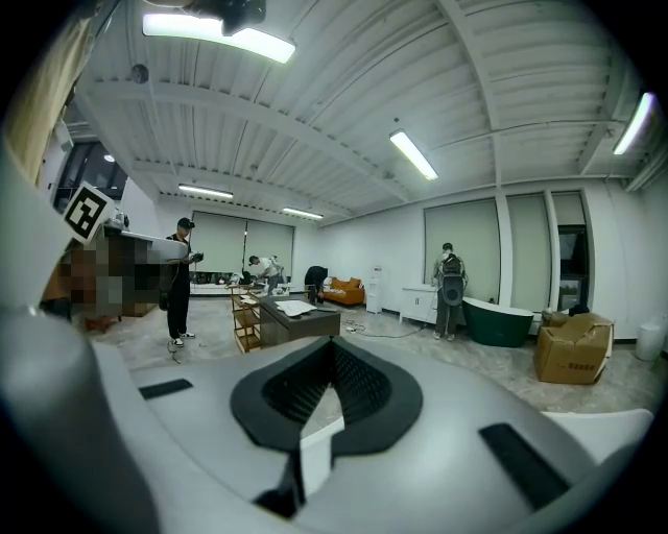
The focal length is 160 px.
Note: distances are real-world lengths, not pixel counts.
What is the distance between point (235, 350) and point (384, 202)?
4059 mm

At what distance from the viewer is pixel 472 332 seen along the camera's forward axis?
72.50 inches

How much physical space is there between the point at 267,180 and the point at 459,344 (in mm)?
4475

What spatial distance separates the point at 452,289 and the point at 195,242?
616.6 cm

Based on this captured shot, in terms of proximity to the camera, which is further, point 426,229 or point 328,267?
point 328,267

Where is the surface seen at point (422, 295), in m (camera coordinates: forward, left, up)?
(2.595, -1.599, -0.632)

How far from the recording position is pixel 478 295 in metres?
2.250

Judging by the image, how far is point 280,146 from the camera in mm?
1952

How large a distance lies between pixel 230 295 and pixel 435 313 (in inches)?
206.72

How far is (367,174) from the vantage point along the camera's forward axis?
230.1cm

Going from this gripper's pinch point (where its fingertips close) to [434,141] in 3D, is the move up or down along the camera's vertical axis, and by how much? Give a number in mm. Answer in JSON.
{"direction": "up", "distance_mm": 1642}

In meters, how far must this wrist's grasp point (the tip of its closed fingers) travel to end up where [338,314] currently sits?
1.164

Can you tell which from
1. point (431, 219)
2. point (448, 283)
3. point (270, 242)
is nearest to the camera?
point (448, 283)

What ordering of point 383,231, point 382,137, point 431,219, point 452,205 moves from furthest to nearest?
point 383,231
point 431,219
point 452,205
point 382,137

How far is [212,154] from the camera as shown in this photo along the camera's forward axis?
6.259 ft

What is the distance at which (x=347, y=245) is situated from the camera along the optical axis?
4779 mm

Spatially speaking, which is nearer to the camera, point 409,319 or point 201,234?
point 409,319

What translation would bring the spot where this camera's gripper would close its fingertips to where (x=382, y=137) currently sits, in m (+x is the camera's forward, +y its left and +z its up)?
(1.589, -0.644, 1.664)

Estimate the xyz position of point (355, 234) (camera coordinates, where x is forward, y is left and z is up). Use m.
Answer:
(4.552, -0.640, 0.782)

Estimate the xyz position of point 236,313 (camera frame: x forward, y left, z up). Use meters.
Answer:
(1.760, 1.229, -0.668)

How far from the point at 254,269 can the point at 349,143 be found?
4487mm

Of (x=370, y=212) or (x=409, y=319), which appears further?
(x=370, y=212)

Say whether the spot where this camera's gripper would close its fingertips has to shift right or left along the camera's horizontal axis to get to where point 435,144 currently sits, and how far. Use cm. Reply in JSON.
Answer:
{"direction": "right", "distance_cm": 139.7}

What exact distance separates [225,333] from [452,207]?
15.202 ft

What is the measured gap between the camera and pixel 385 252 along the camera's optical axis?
378.5 cm

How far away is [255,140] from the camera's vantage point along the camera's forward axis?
1.761m

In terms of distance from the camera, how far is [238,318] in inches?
61.62
